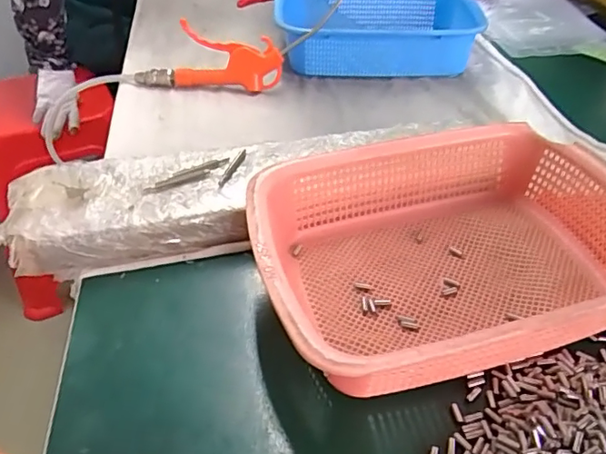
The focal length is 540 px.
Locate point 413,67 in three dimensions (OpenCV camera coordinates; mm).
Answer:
(151, -217, 725)

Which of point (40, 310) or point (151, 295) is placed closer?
point (151, 295)

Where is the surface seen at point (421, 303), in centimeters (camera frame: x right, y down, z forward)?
(9.5, 6.2, 42.8)

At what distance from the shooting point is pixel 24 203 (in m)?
0.47

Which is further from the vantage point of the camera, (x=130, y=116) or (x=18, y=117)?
(x=18, y=117)

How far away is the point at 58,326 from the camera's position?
136.3cm

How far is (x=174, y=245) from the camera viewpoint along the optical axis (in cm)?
46.7

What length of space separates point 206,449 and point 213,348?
7.9 centimetres

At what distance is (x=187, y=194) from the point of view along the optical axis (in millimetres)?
479

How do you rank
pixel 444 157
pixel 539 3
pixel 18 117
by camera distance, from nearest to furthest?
1. pixel 444 157
2. pixel 539 3
3. pixel 18 117

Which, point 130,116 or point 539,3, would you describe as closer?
point 130,116

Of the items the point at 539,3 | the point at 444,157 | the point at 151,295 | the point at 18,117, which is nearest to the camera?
the point at 151,295

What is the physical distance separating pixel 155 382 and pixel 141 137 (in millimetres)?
366

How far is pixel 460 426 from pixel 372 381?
0.06 metres

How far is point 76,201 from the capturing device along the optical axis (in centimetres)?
46.9

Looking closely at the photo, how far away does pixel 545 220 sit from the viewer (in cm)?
48.8

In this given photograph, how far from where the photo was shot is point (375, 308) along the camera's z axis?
420 millimetres

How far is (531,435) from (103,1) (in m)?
1.27

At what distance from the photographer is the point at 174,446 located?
1.122ft

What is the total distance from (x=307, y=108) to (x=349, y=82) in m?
0.09

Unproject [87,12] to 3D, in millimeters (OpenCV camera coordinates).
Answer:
(-487, -487, 1248)

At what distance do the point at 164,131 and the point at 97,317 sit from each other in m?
0.29

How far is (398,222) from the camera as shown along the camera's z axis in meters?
0.49
